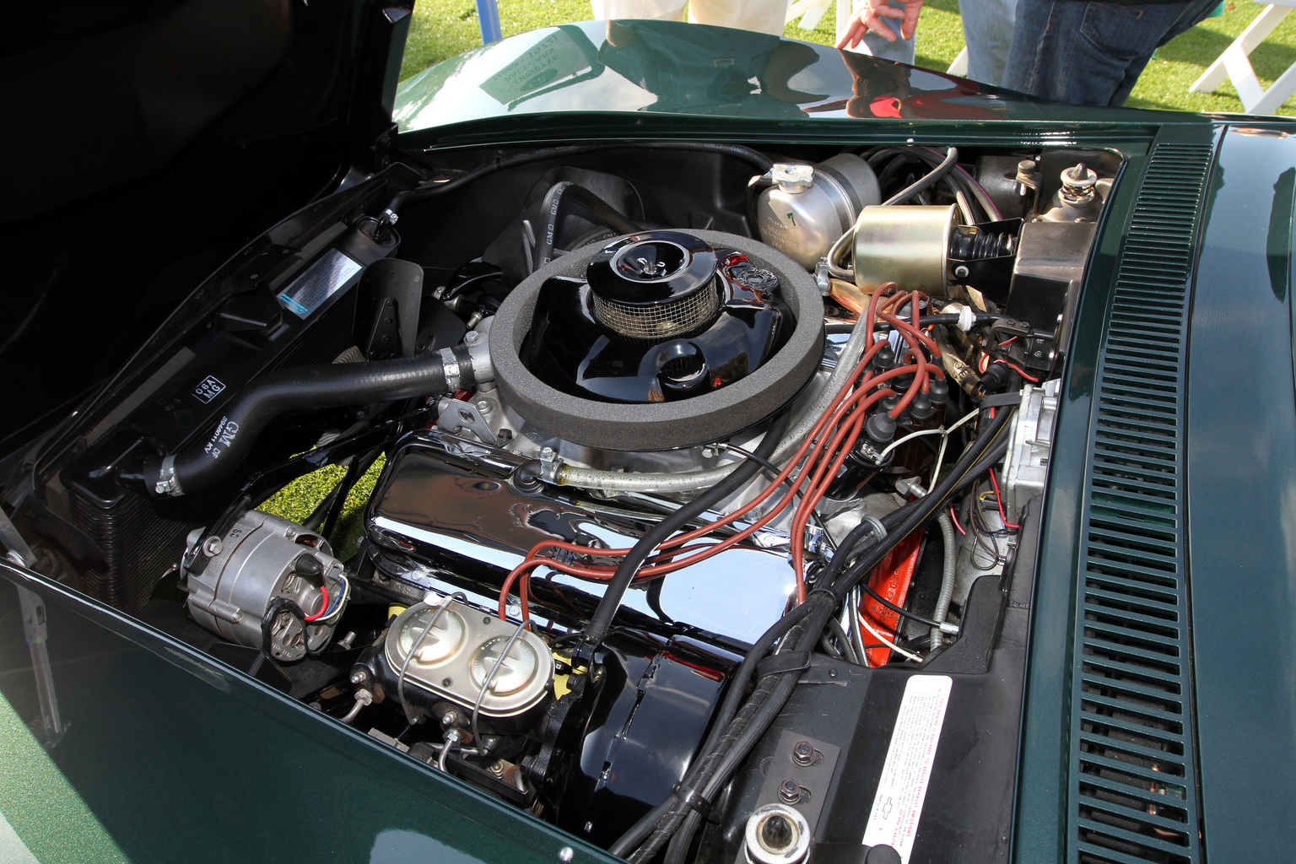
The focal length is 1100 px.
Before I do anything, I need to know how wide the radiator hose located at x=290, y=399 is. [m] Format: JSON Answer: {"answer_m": 0.05}
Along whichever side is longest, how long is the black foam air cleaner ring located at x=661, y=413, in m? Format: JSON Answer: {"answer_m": 0.37}
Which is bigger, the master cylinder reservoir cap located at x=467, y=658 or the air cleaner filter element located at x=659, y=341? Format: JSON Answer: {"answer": "air cleaner filter element"}
